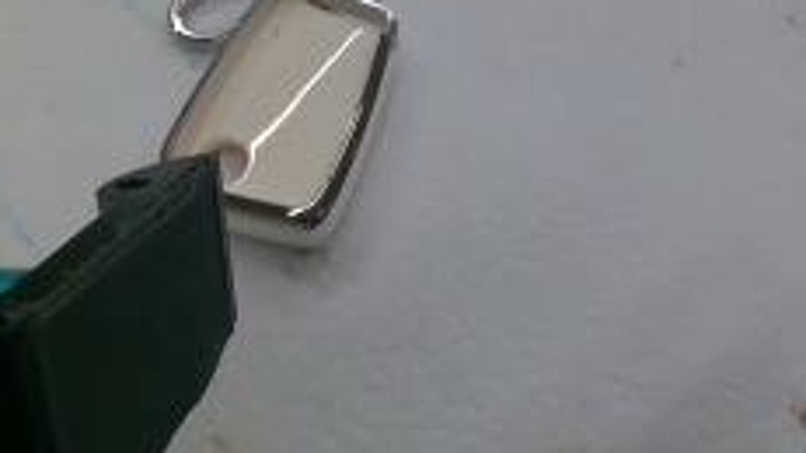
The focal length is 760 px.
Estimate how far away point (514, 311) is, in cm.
16.2
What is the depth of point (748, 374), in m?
0.156
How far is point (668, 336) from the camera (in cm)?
16.0
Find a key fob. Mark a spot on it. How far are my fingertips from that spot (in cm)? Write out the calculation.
Where the fingertips would meet: pixel (553, 199), depth ~ 11.4 cm
Key fob: pixel (280, 113), depth ~ 17.4 cm
Ahead = object depth - fingertip depth = 17.4 - 11.4 = 6.0 cm
Right of the fingertips ~ -5.7 cm
Down from the fingertips ~ -1.6 cm
Straight-line distance = sqrt(ahead**2 + right**2 + down**2) = sqrt(6.0**2 + (-5.7)**2 + (-1.6)**2) = 8.4 cm
